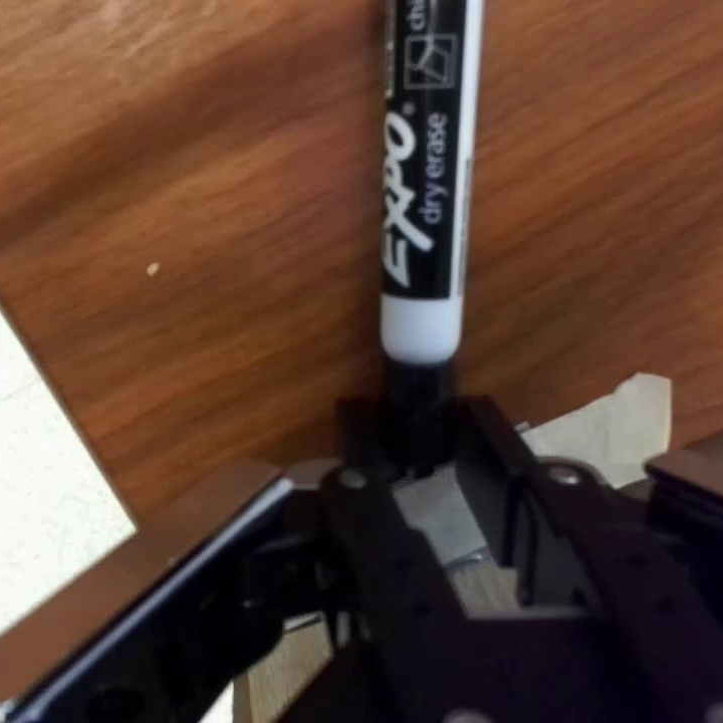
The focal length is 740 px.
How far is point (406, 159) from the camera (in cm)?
14.0
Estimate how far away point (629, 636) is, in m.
0.08
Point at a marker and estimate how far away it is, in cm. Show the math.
Position in the image: (425, 249)
Edges: (383, 211), (468, 213)
Span in pixels = sqrt((468 - 383)^2 + (213 - 211)^2) = 85 px
Physical span ≈ 1.6 cm
Depth = focal length * physical span / span in pixels = 740 * 1.6 / 85 = 13.9 cm
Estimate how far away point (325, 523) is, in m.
0.12
